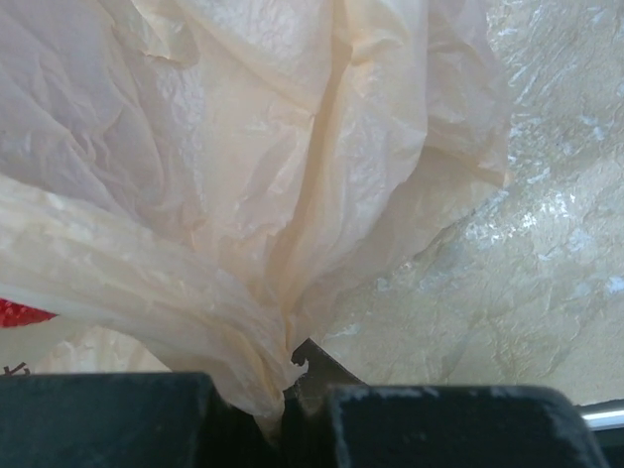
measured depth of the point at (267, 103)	215 mm.
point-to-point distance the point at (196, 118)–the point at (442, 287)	157 mm.
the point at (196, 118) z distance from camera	228 mm.
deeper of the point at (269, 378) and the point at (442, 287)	The point at (442, 287).
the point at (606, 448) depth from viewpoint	225 mm.
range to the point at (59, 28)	219 mm.
